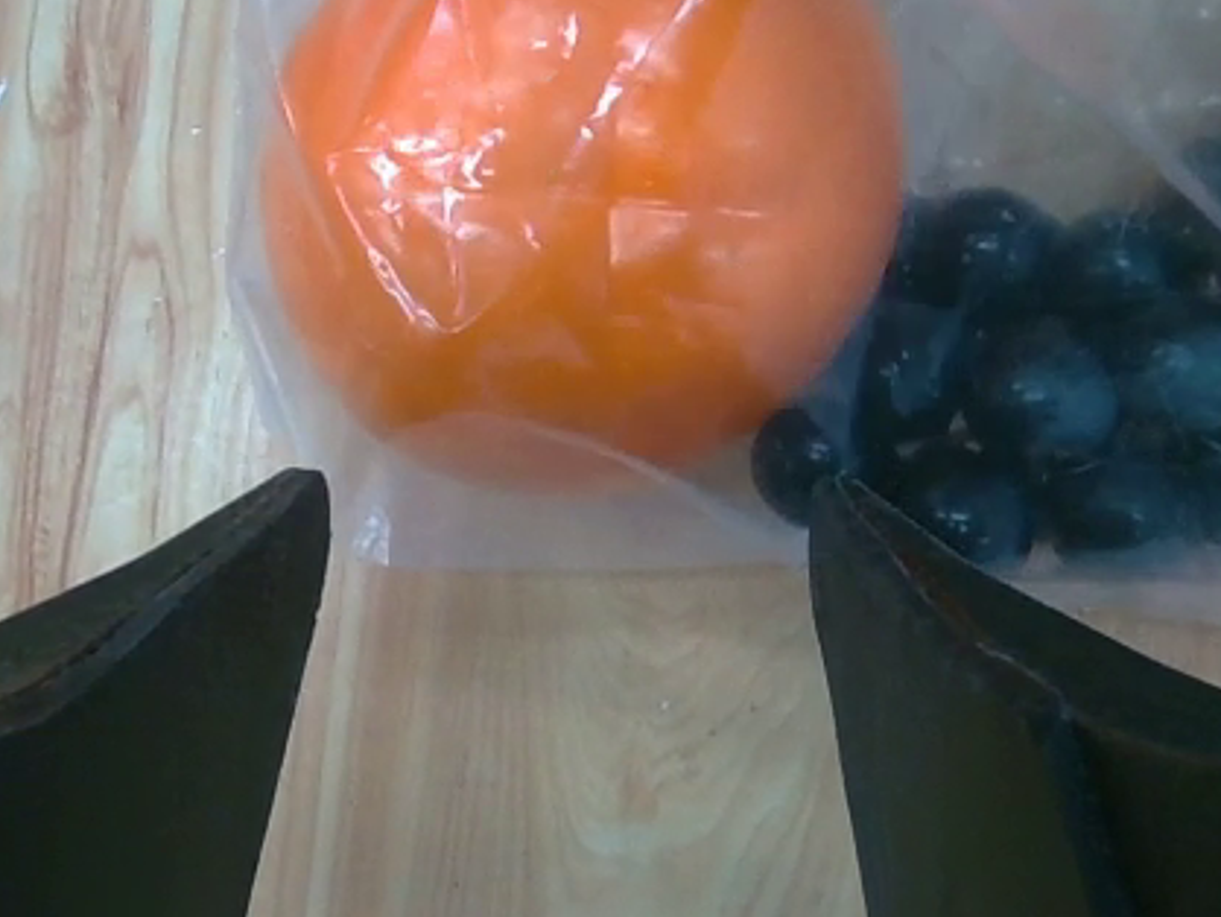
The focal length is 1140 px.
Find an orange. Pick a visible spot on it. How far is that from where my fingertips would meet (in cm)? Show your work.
Where the fingertips would meet: at (564, 504), depth ≈ 14.9 cm
Orange: at (579, 188), depth ≈ 13.8 cm
Forward = object depth − fingertip depth = 13.8 − 14.9 = -1.1 cm
Right of the fingertips ≈ 0.2 cm
Down from the fingertips ≈ -4.0 cm
Total distance = √(forward² + right² + down²) = √((-1.1)² + 0.2² + (-4.0)²) = 4.2 cm
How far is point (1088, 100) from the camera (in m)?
0.180
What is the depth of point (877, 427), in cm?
17.4
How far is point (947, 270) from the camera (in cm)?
17.5
